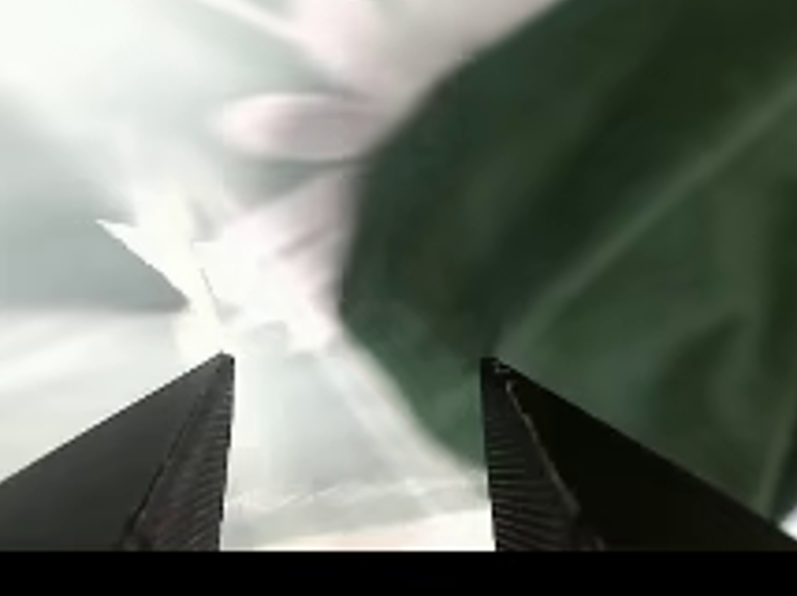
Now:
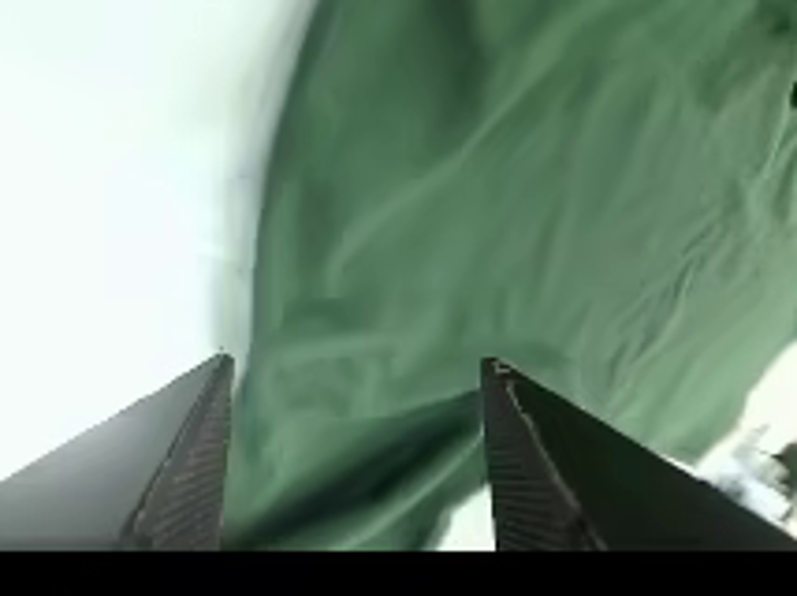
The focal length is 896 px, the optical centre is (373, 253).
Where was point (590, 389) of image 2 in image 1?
[753, 265]
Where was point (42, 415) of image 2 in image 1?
out of view
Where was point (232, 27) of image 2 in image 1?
out of view
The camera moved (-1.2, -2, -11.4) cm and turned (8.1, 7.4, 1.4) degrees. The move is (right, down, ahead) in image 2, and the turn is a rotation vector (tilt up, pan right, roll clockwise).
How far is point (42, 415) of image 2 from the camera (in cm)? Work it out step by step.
Match in image 1: out of view, so can't triangulate
Depth by eye ≈ 22.1 cm
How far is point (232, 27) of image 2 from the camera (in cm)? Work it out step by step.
Match in image 1: out of view, so can't triangulate
Depth by eye ≈ 19.8 cm
